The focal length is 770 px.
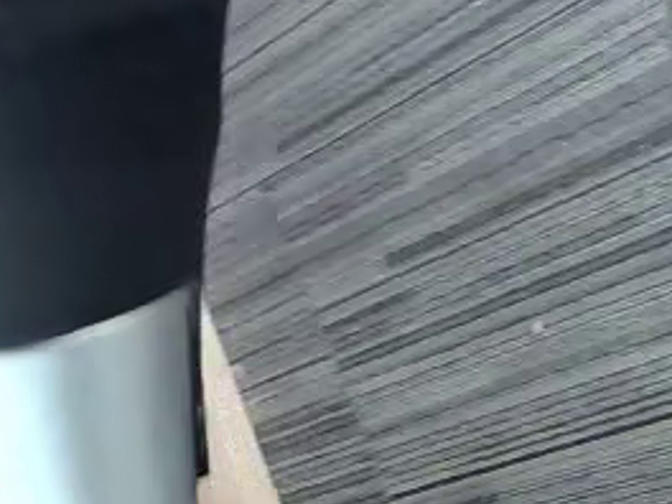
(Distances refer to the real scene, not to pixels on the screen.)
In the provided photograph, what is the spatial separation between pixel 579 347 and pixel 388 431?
18.9 centimetres

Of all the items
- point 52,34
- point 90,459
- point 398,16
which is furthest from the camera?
point 398,16

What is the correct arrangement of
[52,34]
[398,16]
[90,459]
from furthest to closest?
1. [398,16]
2. [90,459]
3. [52,34]

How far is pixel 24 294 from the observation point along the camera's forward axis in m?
0.066

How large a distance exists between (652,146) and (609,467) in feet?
0.825

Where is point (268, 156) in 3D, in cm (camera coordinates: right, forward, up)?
(-6.7, 74.9, 9.5)

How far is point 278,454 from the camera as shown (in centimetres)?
77.5

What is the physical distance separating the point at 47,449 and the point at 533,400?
2.017ft

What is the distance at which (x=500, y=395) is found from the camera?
66.8 cm

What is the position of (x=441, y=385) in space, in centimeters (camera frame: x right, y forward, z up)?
(9.0, 69.2, -11.4)

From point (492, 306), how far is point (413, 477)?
0.172 meters

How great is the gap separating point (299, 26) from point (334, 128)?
10.7cm

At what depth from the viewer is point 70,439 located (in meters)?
0.080

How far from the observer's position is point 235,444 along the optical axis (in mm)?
765

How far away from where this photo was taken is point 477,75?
0.645 metres

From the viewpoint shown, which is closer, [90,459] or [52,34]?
[52,34]

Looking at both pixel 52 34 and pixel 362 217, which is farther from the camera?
pixel 362 217

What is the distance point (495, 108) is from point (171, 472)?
1.934 feet

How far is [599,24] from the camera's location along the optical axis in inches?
23.50

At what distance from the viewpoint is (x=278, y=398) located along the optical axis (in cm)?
76.9

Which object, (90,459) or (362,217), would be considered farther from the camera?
(362,217)

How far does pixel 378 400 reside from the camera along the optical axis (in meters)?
0.721

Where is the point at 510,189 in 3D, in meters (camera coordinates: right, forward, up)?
(0.144, 0.644, 0.053)
